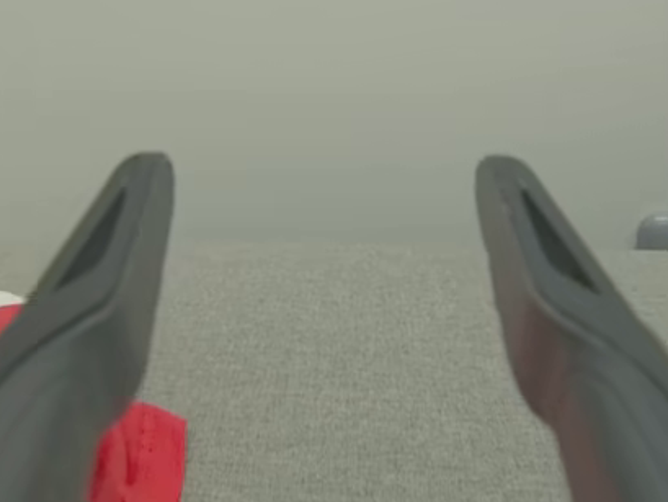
Q1. Is the distance from the camera to pixel 252,237 greater than the distance to pixel 441,424? Write 1 for yes and 0 for no.
A1. 1

Q2. Please tell me whether pixel 565,308 or pixel 80,167 is farther from the camera.
A2. pixel 80,167

Q3. Looking at this photo, what's the depth of pixel 72,360 (centimetres)? Just the number.
A3. 7.7

Q4. I'd like the distance from the camera to pixel 494,417. Give it in centimetres. Just the number.
A4. 32.4

Q5. Pixel 647,244 — depth (centimetres)? Just the number.
A5. 74.2

Q6. Calculate the distance from pixel 252,237 to pixel 72,360. Give it in centimetres. Just the number.
A6. 70.0

